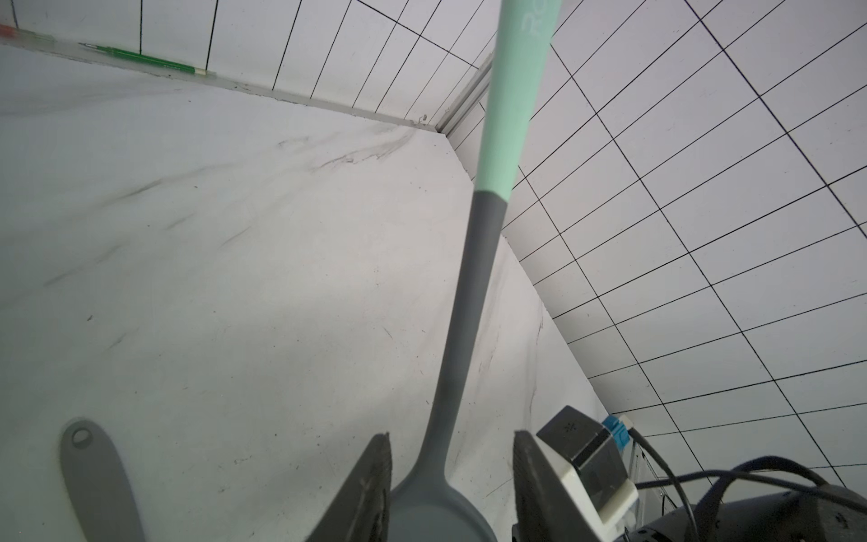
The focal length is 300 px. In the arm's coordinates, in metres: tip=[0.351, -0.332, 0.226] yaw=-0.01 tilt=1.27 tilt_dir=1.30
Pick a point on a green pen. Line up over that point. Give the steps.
Green pen: at (140, 59)
Going straight down, the gripper lands at: (262, 502)
Gap right in the image ~ -0.233 m
Gap up in the image ~ 0.319 m
Image right, in the arm's axes = (cos(yaw), sin(yaw)) = (cos(-0.01), sin(-0.01)) = (1.000, -0.010)
Image up, in the arm's axes = (-sin(yaw), cos(yaw)) = (0.010, 1.000)
Move = gap right * image right + gap up * image up = -0.233 * (1.000, -0.010) + 0.319 * (0.010, 1.000) = (-0.230, 0.321) m
Goal = tip + move = (0.351, -0.332) + (-0.230, 0.321) = (0.121, -0.011) m
Distance to move = sqrt((-0.230)**2 + 0.321**2) = 0.395 m
Lined up before moving (within 0.02 m)? 0.395 >= 0.02, so no
